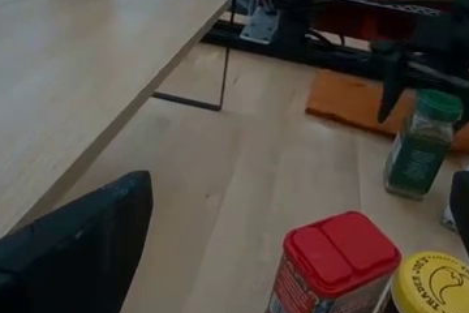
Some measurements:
**The green-lidded spice jar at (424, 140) stays put; to reach it, must the red box at (339, 262) move farther from the camera or closer to it?**
Farther.

**relative to the green-lidded spice jar, is the yellow lid down or up in the photo**
Down.

**To get to the green-lidded spice jar, must the red box at (339, 262) move right or left in the picture?**
Right.

**Should the green-lidded spice jar go down or up in the frame in order to reach the red box at (339, 262)?**
Down.

**Would you say the claw sits to the left of the yellow lid?**
Yep.

